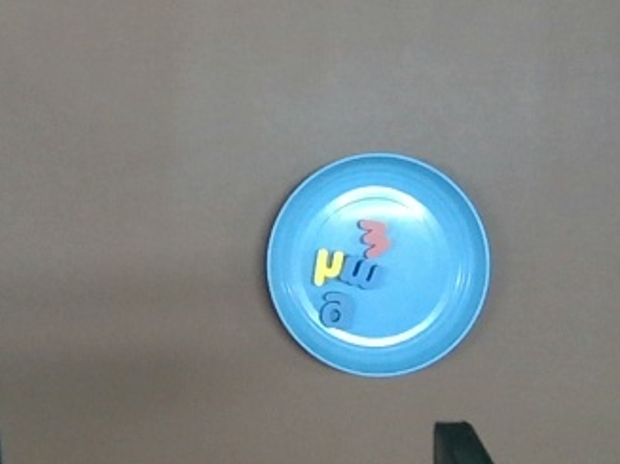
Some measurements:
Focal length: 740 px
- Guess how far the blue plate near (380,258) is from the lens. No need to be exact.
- It's roughly 67 centimetres from the lens.
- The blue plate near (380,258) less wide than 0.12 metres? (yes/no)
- No.
